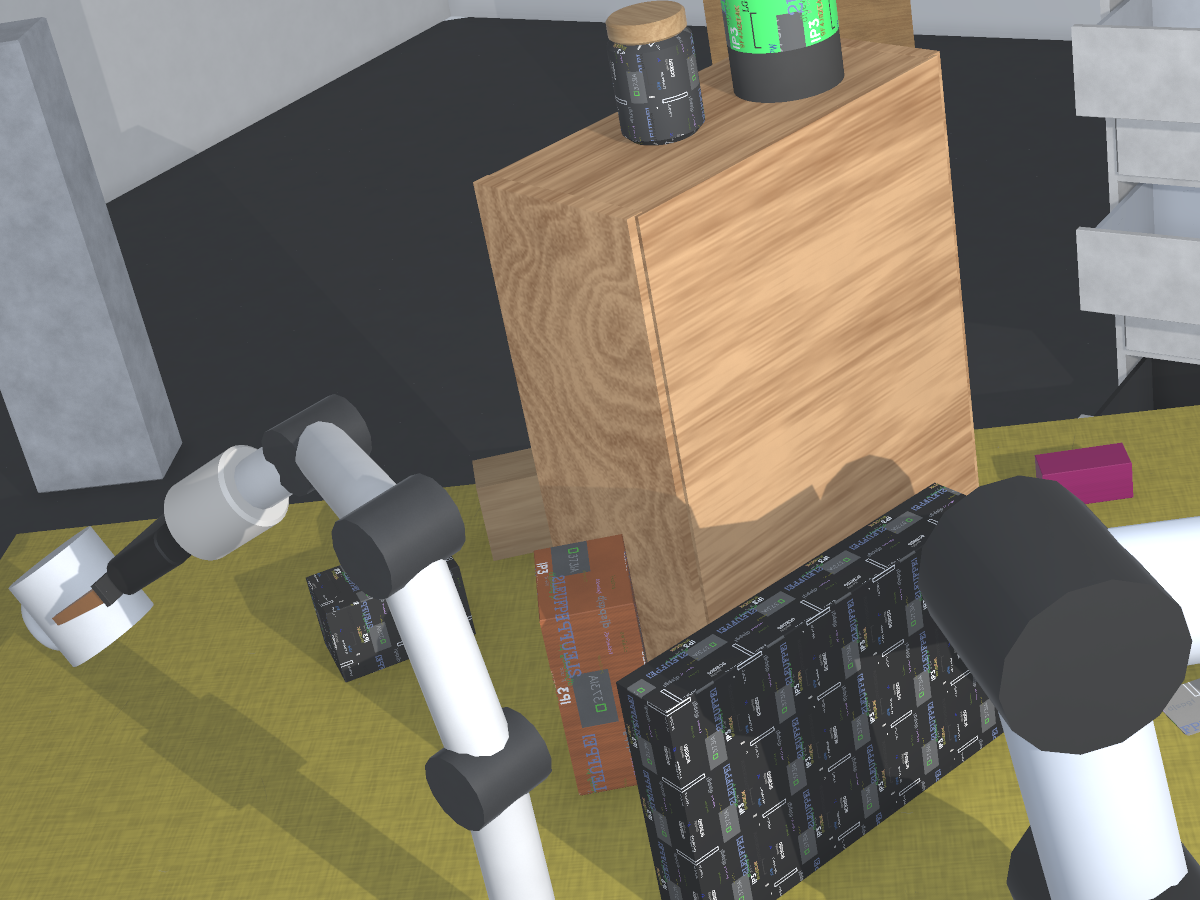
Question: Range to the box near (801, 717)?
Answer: 1.28 metres

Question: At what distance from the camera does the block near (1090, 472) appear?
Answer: 1.67 metres

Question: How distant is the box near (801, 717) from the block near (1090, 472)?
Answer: 0.51 metres

